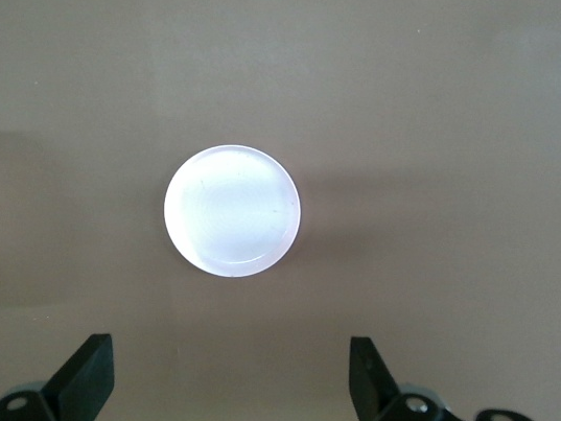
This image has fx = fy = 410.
Query: Checking: how far is point (62,55) from point (98,233) in inches? Roughly is fine. Answer in JSON.
Result: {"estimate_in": 10}
Query: For this image, is the camera closer to point (30,401) or not, when compared with point (98,233)? Answer in JSON.
Result: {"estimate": true}
Query: From where this photo was taken, how far away is point (428,328) in inches? Roughly is fine. Answer in JSON.
Result: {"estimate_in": 24}
Query: What is the depth value of point (186,346) in inches? Roughly is fine. Answer in JSON.
Result: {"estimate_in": 24}
